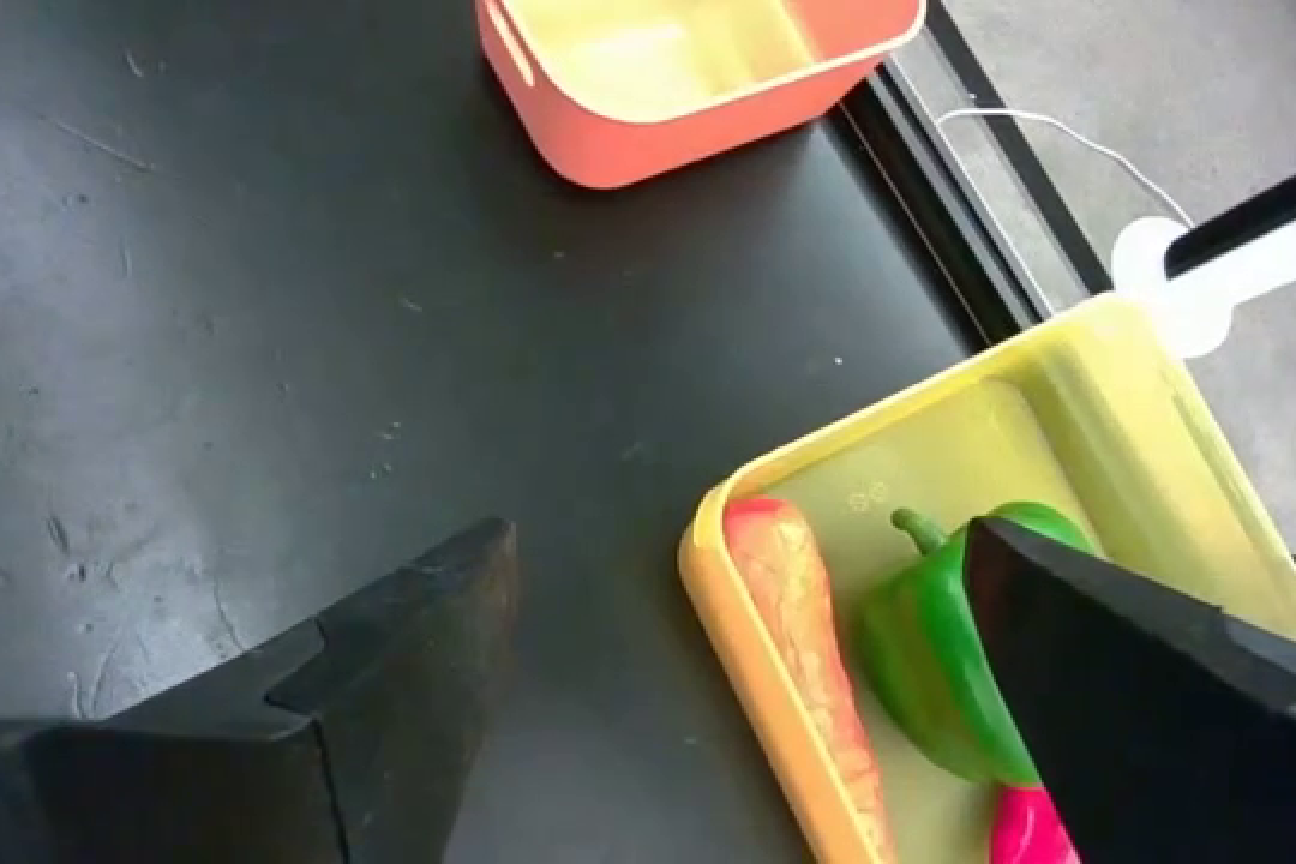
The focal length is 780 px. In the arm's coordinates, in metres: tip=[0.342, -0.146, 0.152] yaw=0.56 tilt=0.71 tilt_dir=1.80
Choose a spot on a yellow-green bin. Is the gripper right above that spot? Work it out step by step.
Yellow-green bin: pixel (1124, 433)
Spot straight below the gripper: (593, 623)
Offset right in the image ≈ 0.196 m
Offset up in the image ≈ 0.071 m
Image right, in the arm's axes = (cos(yaw), sin(yaw)) = (cos(0.56), sin(0.56)) = (0.847, 0.531)
Image up, in the arm's axes = (-sin(yaw), cos(yaw)) = (-0.531, 0.847)
Move = offset right × image right + offset up × image up = 0.196 × (0.847, 0.531) + 0.071 × (-0.531, 0.847) = (0.128, 0.164) m
New position = tip + move = (0.342, -0.146) + (0.128, 0.164) = (0.470, 0.018) m
Distance to move = √(0.128² + 0.164²) = 0.208 m
Lined up (within 0.02 m)? 0.208 ≥ 0.02, so no
